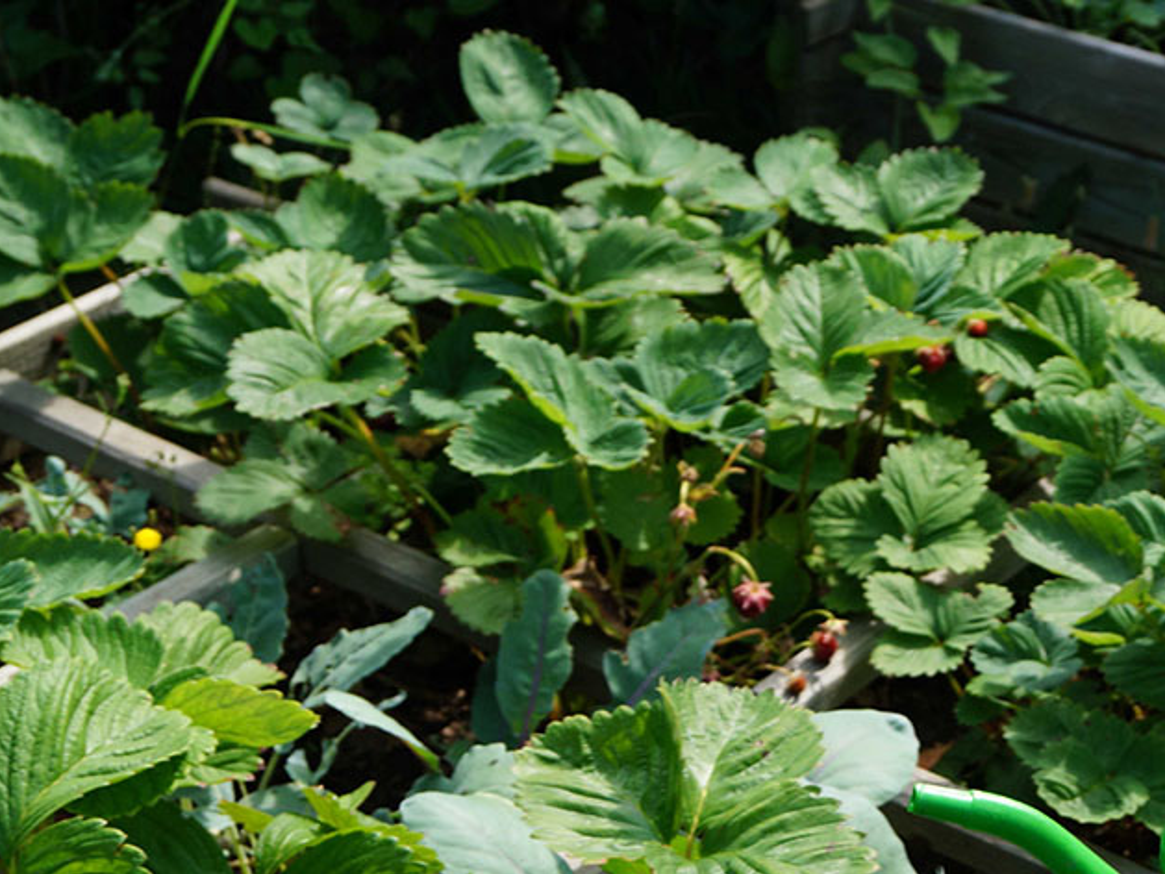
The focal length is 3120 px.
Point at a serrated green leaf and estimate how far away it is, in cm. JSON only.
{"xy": [693, 791], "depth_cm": 151.5}
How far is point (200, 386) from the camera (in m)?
2.06
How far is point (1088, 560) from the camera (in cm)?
187.4
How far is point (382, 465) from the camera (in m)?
2.10
